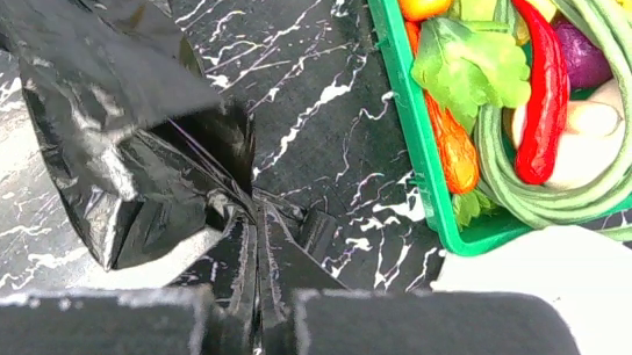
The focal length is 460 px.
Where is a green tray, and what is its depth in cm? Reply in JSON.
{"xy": [488, 232], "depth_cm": 35.9}
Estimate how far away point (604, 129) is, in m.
0.352
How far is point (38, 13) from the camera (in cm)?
12.7
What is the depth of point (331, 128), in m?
0.407
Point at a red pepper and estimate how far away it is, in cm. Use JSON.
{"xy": [551, 81], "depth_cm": 34.7}
